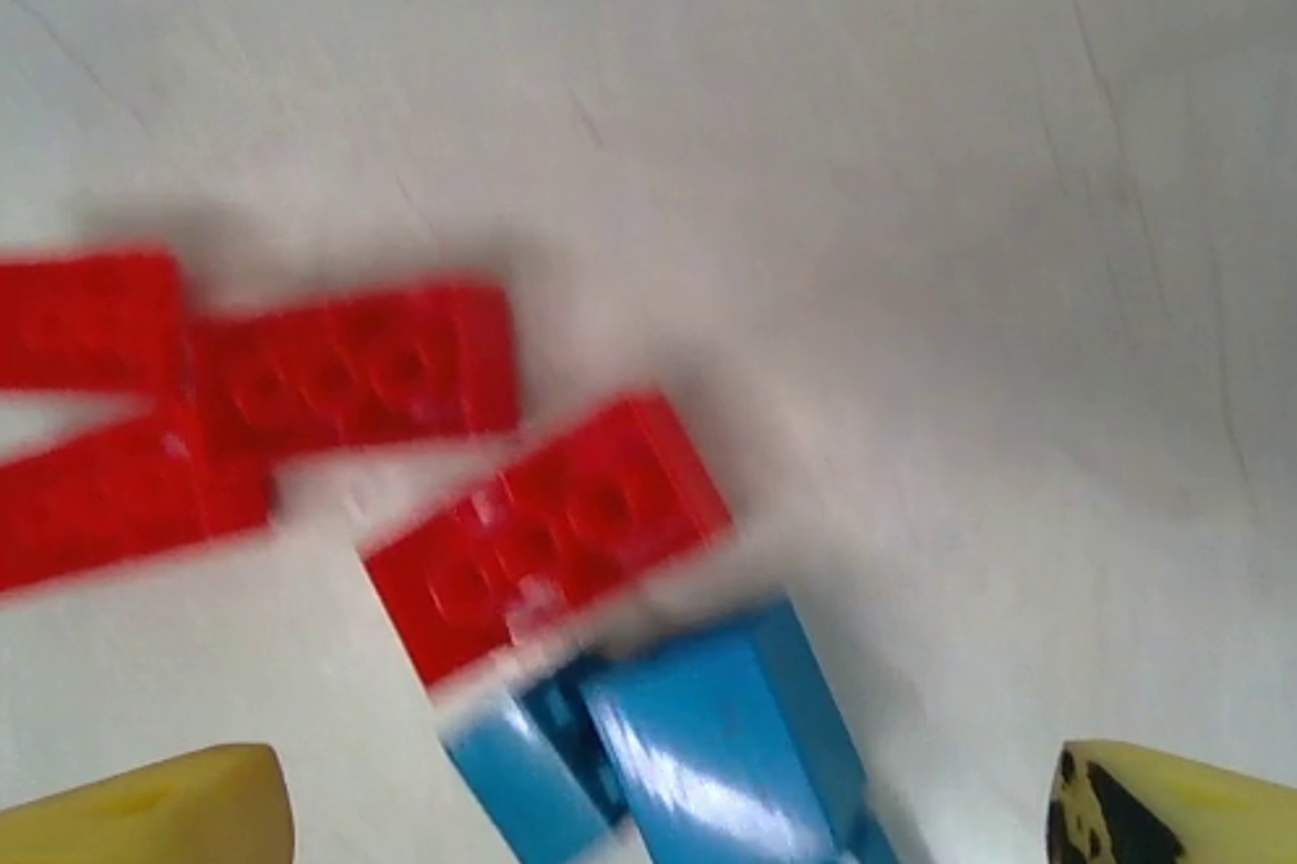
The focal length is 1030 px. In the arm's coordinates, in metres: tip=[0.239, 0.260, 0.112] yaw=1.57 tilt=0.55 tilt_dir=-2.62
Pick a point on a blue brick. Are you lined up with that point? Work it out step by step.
Blue brick: at (724, 732)
Going straight down, the gripper lands at: (826, 603)
Error right in the picture: about -0.012 m
Error up in the picture: about -0.016 m
Picture right, in the arm's axes = (cos(yaw), sin(yaw)) = (cos(1.57), sin(1.57)) = (0.001, 1.000)
Picture up, in the arm's axes = (-sin(yaw), cos(yaw)) = (-1.000, 0.001)
Move = error right * picture right + error up * picture up = -0.012 * (0.001, 1.000) + (-0.016) * (-1.000, 0.001) = (0.016, -0.012) m
Target = tip + move = (0.239, 0.260) + (0.016, -0.012) = (0.255, 0.248) m
Length of the move = sqrt(0.016^2 + (-0.012)^2) = 0.02000 m
Lined up (within 0.02 m)? 0.02000 >= 0.02, so no
